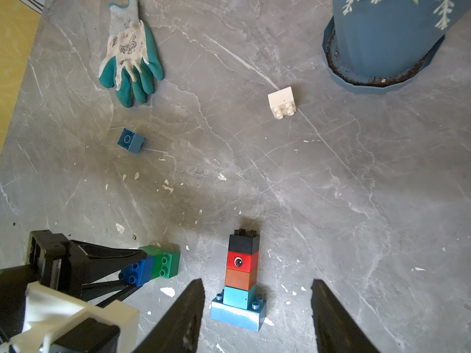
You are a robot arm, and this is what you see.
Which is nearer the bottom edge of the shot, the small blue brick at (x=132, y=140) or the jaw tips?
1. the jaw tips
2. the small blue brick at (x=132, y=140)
1

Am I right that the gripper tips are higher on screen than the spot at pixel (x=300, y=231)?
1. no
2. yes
1

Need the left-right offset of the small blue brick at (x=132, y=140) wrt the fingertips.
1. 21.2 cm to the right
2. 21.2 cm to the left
2

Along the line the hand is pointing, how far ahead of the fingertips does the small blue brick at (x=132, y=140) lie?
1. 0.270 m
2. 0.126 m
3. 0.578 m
1

